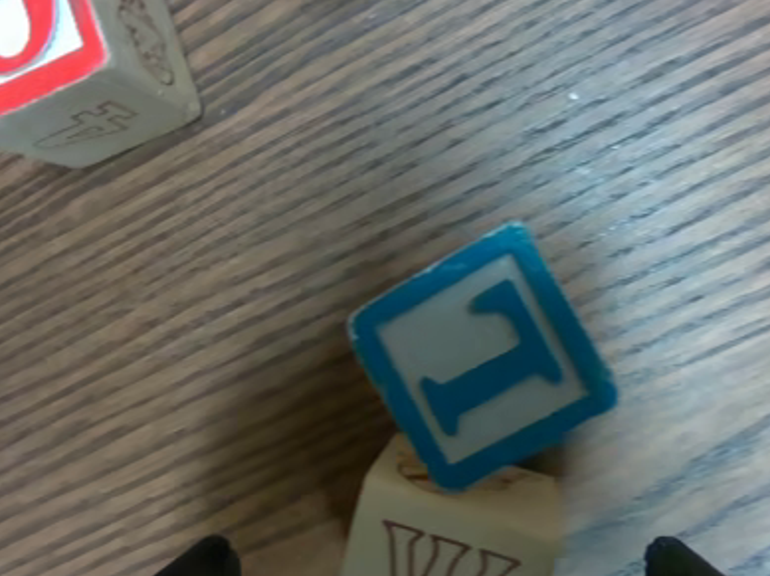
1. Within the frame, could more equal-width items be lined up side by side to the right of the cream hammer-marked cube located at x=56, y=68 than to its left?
Yes.
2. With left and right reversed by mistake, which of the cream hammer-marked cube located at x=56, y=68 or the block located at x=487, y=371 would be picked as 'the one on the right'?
The cream hammer-marked cube.
